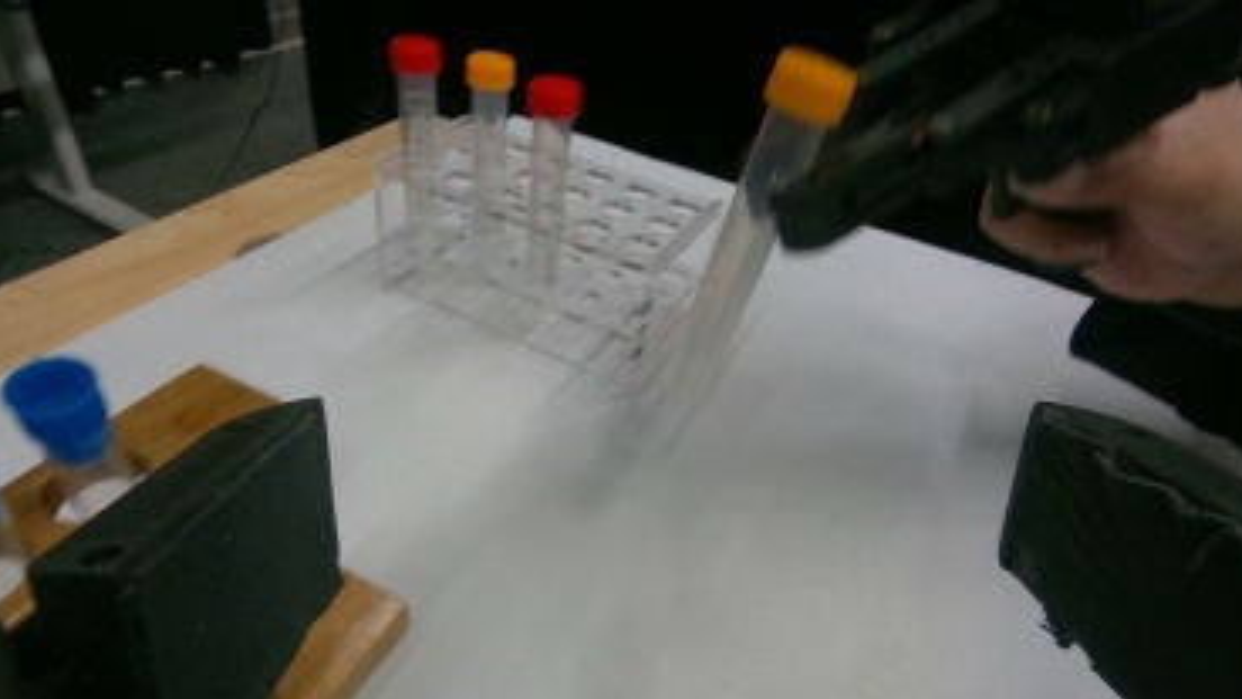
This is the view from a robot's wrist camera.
- distance from the orange cap located at (811, 79) to the test tube located at (555, 92): 6 in.
- the test tube located at (555, 92) depth value: 12 in.
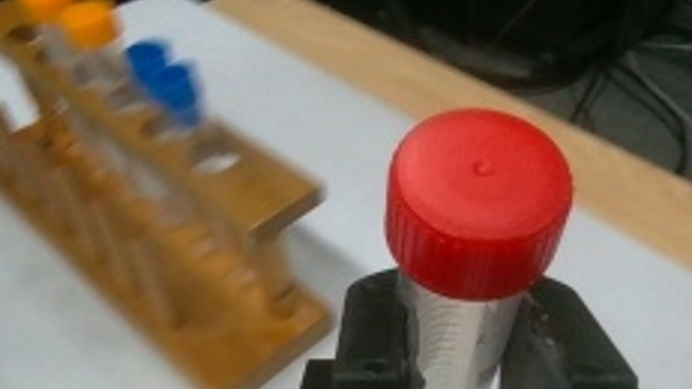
- distance from the orange cap located at (91, 22) to the wooden rack located at (193, 270): 5 in.
- the wooden rack located at (193, 270) depth value: 12 in.
